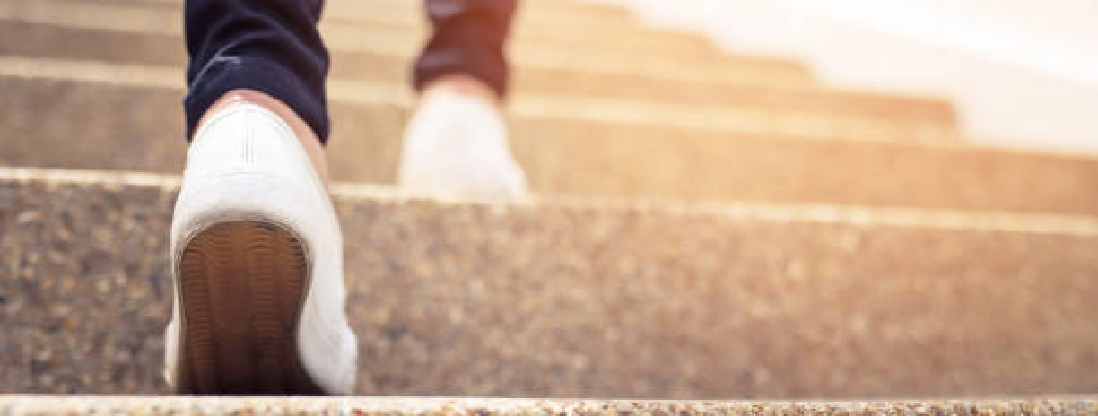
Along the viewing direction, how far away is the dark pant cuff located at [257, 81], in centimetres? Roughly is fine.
67 centimetres
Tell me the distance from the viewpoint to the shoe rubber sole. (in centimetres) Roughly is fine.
61 centimetres
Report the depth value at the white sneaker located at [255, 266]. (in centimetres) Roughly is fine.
59 centimetres
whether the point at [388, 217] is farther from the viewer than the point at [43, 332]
Yes
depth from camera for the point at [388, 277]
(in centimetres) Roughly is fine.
86 centimetres
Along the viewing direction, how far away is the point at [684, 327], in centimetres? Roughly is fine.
89 centimetres
